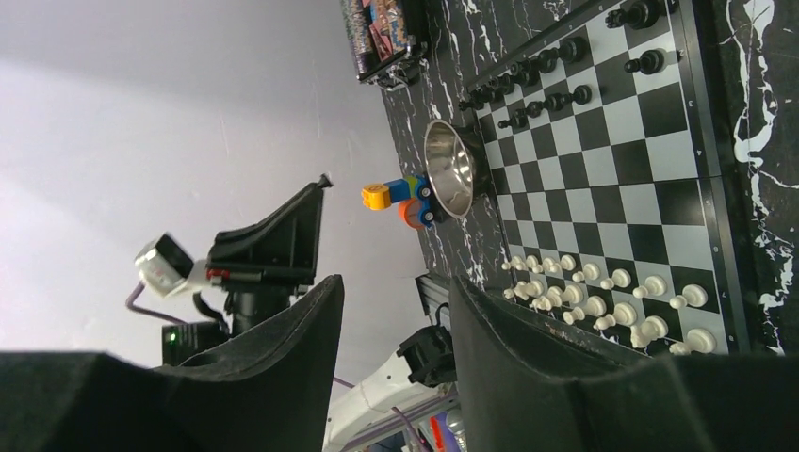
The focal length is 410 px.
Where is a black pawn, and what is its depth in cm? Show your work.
Location: (647, 65)
Edges: (629, 72), (663, 55)
Apparent size = √((663 - 629)² + (72 - 55)²) = 38 px
Real size ≈ 2.4 cm
Depth = focal length · real size / apparent size = 410 · 2.4 / 38 = 25.9 cm
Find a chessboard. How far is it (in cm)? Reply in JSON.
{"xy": [609, 151], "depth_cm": 32.4}
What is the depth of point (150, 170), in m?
0.775
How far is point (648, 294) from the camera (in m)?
0.327
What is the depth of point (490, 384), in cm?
7.8
